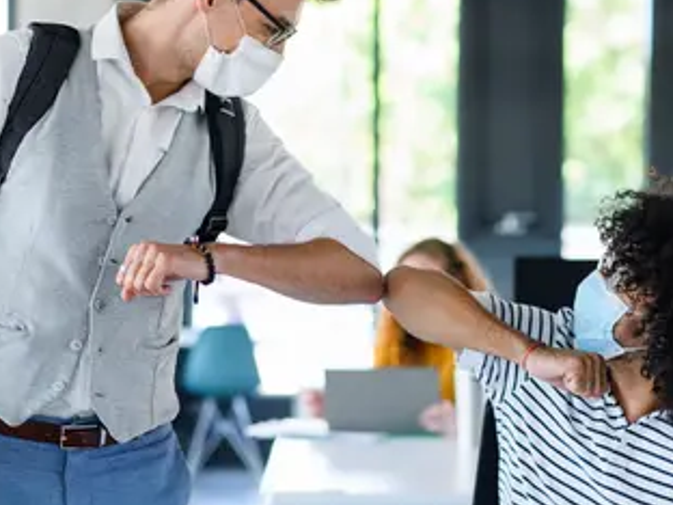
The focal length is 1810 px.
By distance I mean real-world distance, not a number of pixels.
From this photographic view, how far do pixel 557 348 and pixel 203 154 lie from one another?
0.60 metres

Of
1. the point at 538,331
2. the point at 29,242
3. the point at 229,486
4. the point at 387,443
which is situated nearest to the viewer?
the point at 29,242

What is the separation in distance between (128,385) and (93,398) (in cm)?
6

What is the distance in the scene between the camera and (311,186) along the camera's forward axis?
2.72m

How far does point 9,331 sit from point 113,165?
28cm

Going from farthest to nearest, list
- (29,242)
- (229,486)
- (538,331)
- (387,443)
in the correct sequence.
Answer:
(229,486)
(387,443)
(538,331)
(29,242)

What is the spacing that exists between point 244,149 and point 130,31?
25 cm

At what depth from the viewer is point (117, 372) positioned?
97.3 inches

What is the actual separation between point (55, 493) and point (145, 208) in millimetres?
410

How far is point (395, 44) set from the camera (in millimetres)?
10593

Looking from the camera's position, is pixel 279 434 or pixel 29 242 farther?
pixel 279 434

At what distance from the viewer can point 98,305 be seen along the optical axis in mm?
2456

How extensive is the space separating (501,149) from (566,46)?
0.70 meters

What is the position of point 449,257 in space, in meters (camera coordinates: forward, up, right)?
(5.67, -0.02, 0.35)

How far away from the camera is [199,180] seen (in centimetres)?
258

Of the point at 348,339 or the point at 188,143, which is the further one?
the point at 348,339

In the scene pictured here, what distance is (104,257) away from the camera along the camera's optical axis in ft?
8.07

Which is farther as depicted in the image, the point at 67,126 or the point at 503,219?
the point at 503,219

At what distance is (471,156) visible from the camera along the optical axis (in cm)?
1053

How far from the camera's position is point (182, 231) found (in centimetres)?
257

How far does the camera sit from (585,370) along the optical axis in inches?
99.6

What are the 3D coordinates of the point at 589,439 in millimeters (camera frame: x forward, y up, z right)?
(2599, -268, 364)

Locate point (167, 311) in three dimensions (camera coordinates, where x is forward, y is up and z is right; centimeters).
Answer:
(260, -9, -24)
